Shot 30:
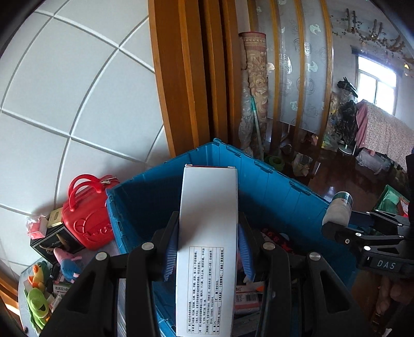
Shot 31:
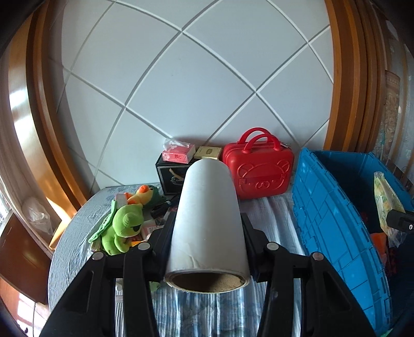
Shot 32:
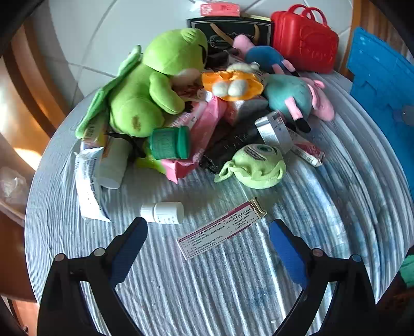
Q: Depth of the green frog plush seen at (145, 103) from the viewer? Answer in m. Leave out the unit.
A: 0.186
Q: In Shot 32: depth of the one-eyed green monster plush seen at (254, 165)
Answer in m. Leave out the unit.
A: 0.171
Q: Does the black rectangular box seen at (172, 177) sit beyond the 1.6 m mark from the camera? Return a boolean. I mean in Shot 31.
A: false
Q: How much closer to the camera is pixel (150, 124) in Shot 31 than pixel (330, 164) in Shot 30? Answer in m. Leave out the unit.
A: 1.471
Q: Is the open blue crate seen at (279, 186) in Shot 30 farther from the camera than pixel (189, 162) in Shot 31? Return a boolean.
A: false
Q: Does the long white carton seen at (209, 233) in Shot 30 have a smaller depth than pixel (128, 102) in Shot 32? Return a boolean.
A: true
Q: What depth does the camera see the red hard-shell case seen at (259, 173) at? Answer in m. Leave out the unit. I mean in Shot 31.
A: 0.597
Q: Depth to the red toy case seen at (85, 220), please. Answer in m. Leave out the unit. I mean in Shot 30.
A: 0.442
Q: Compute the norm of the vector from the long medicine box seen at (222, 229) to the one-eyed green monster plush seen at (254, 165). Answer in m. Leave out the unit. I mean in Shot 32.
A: 0.087
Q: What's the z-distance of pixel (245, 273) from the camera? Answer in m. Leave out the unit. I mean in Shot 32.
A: 0.157
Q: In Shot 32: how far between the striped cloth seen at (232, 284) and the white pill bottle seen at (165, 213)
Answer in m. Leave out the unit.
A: 0.118
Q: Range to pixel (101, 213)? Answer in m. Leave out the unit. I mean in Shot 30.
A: 0.487
